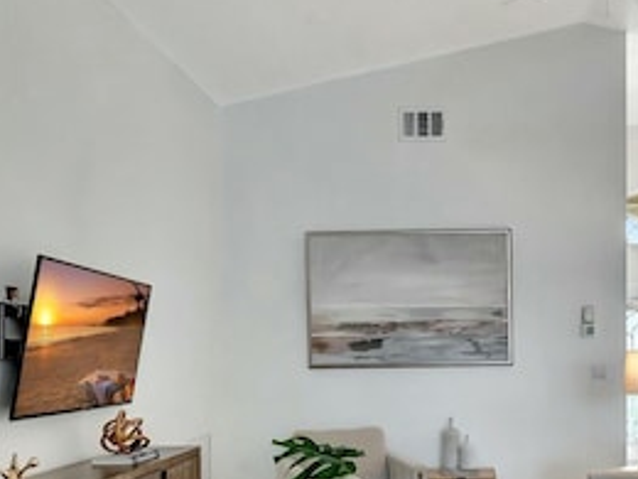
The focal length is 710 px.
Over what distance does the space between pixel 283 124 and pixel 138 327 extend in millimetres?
2305

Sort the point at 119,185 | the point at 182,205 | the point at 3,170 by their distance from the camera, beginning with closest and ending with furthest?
1. the point at 3,170
2. the point at 119,185
3. the point at 182,205

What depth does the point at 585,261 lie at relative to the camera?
16.7 feet

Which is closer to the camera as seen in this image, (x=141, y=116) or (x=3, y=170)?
(x=3, y=170)

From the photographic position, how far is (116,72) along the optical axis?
4.29 metres

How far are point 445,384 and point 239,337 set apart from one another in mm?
1578

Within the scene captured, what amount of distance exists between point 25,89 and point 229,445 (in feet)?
9.52

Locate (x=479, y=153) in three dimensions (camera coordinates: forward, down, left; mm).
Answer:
(5363, -633, -1222)

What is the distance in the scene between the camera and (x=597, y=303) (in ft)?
16.4

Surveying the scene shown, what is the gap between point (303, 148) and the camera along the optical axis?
5.65m

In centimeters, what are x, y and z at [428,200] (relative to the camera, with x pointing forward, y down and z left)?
(537, -28, -84)

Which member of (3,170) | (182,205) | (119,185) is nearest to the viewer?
(3,170)

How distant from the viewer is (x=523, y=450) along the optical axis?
4.95 meters

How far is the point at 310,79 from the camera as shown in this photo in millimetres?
5622

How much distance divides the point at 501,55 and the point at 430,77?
559 mm

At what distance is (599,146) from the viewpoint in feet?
17.0

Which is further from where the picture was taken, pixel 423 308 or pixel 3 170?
pixel 423 308

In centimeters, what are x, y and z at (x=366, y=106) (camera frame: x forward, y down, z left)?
(560, -96, -40)

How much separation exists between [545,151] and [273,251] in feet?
7.12

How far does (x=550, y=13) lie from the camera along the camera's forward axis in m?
5.08

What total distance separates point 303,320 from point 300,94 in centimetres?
169

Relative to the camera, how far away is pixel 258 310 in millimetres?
5531
